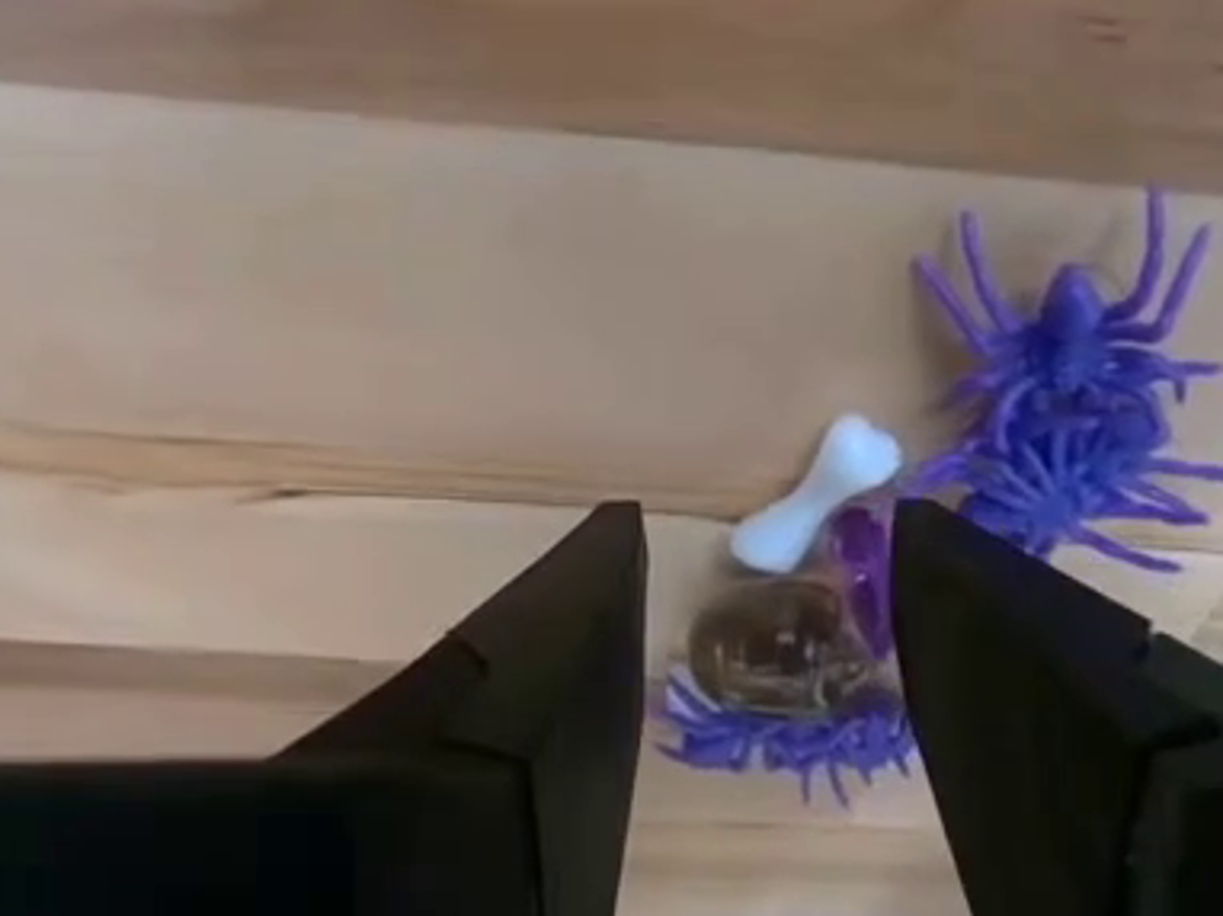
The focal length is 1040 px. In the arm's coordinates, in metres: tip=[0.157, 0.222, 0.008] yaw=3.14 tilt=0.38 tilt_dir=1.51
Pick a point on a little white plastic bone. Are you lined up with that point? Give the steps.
Little white plastic bone: pixel (818, 494)
Spot straight below the gripper: (779, 431)
Error right in the image: about 0.005 m
Error up in the image: about -0.010 m
Image right, in the arm's axes = (cos(yaw), sin(yaw)) = (cos(3.14), sin(3.14)) = (-1.000, 0.002)
Image up, in the arm's axes = (-sin(yaw), cos(yaw)) = (-0.002, -1.000)
Move = error right * image right + error up * image up = 0.005 * (-1.000, 0.002) + (-0.010) * (-0.002, -1.000) = (-0.005, 0.010) m
Target = tip + move = (0.157, 0.222) + (-0.005, 0.010) = (0.152, 0.232) m
Distance to move = sqrt((-0.005)^2 + 0.010^2) = 0.011 m
Lined up (within 0.02 m)? 0.011 < 0.02, so yes
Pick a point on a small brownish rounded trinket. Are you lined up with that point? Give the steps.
Small brownish rounded trinket: pixel (769, 645)
Spot straight below the gripper: (779, 431)
Error right in the image: about 0.001 m
Error up in the image: about -0.039 m
Image right, in the arm's axes = (cos(yaw), sin(yaw)) = (cos(3.14), sin(3.14)) = (-1.000, 0.002)
Image up, in the arm's axes = (-sin(yaw), cos(yaw)) = (-0.002, -1.000)
Move = error right * image right + error up * image up = 0.001 * (-1.000, 0.002) + (-0.039) * (-0.002, -1.000) = (-0.001, 0.039) m
Target = tip + move = (0.157, 0.222) + (-0.001, 0.039) = (0.156, 0.261) m
Distance to move = sqrt((-0.001)^2 + 0.039^2) = 0.039 m
Lined up (within 0.02 m)? 0.039 >= 0.02, so no
